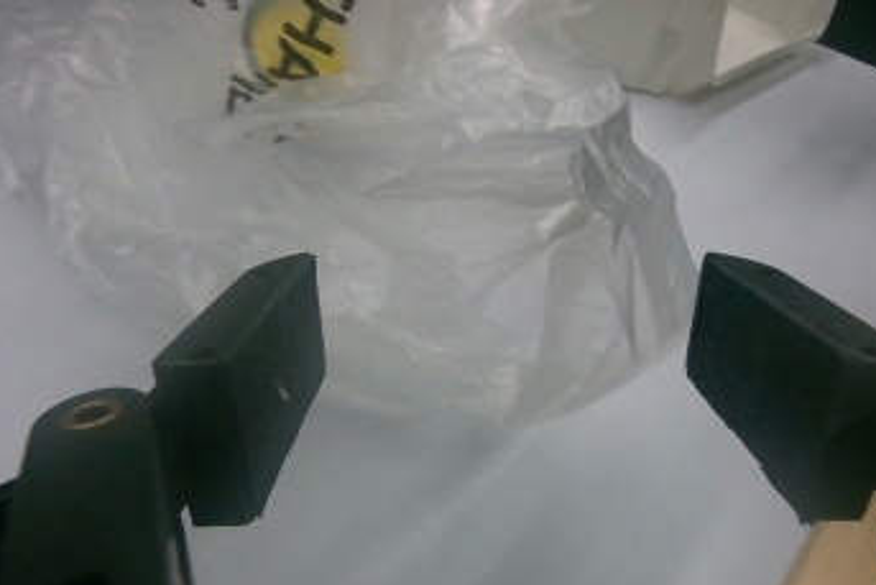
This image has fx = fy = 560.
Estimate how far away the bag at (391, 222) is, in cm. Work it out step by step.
Physical span ~ 28.6 cm
Opposite edges: (44, 222), (678, 222)
Span in pixels = 678 - 44 = 634 px
Depth = focal length * physical span / span in pixels = 560 * 28.6 / 634 = 25.3 cm
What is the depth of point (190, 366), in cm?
7.1
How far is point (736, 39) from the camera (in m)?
0.50
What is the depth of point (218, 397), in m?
0.07
